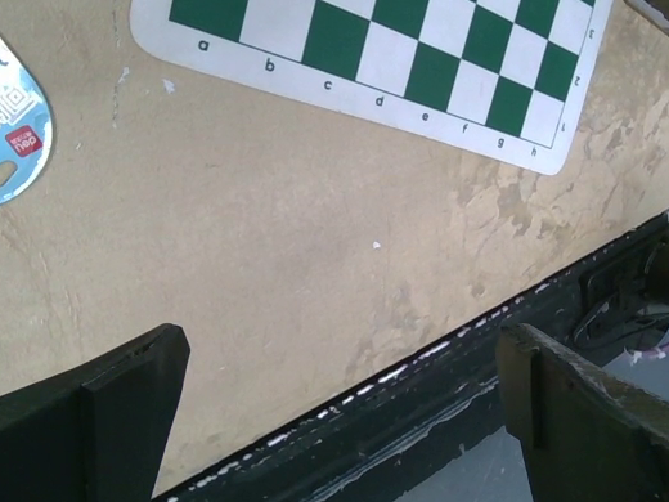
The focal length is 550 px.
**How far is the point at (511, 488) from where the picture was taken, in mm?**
About 515 mm.

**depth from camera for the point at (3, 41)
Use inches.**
About 10.1 in.

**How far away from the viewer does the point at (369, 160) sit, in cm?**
About 35.8 cm.

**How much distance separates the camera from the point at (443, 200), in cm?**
About 39.4 cm.

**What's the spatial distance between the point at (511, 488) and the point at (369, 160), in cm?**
About 35.6 cm.

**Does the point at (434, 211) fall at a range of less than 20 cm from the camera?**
No.

